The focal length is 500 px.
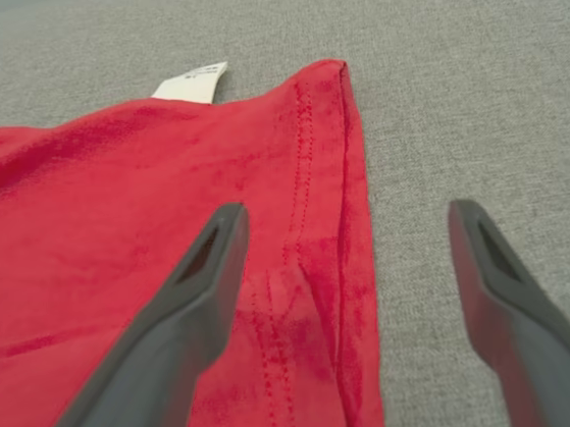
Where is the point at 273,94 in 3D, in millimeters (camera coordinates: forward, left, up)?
(198, 4, 48)

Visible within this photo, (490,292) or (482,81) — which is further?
(482,81)

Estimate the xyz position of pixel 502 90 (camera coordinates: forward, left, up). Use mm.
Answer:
(187, -85, 48)

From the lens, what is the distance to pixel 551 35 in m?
0.203

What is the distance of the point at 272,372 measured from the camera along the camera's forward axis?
0.134 metres

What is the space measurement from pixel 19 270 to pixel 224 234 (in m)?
0.112

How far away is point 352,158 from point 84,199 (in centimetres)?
10.0

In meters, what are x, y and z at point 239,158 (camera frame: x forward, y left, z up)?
(0.186, 0.017, 0.020)

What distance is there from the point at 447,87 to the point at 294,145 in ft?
0.223

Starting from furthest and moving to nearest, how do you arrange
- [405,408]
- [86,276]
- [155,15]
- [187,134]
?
[155,15]
[187,134]
[86,276]
[405,408]

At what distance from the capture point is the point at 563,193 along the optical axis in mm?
153

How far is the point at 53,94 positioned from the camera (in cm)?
25.3

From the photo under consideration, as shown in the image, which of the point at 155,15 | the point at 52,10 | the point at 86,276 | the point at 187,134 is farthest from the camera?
the point at 52,10

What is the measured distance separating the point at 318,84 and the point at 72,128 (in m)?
0.099

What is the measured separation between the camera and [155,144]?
0.201m

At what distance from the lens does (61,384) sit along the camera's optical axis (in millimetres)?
145

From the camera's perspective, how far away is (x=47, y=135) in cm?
20.2

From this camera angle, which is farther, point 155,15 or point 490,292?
point 155,15

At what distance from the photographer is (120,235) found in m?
0.178

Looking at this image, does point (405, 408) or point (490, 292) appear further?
point (405, 408)

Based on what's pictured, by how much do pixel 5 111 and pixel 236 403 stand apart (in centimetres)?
19.9

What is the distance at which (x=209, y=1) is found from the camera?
293 mm

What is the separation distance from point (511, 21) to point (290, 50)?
0.103 meters
